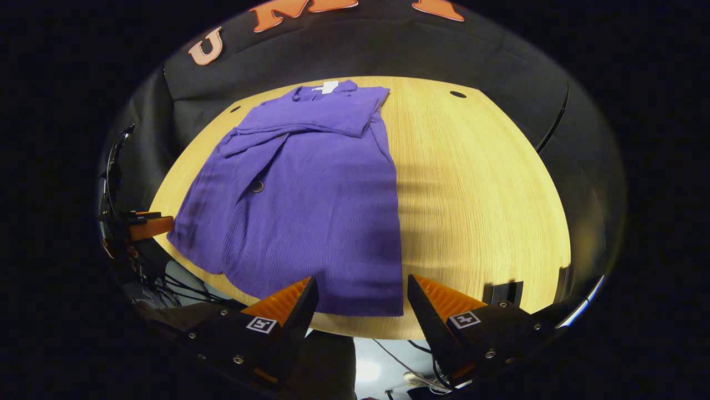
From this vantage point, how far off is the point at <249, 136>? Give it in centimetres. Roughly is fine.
31 centimetres

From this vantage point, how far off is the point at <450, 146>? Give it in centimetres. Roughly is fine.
25 centimetres

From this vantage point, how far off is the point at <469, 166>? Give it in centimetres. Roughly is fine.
22 centimetres

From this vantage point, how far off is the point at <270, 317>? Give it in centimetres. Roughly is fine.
8 centimetres

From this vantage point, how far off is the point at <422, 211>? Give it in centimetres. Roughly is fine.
19 centimetres

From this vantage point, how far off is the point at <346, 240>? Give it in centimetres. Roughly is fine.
18 centimetres

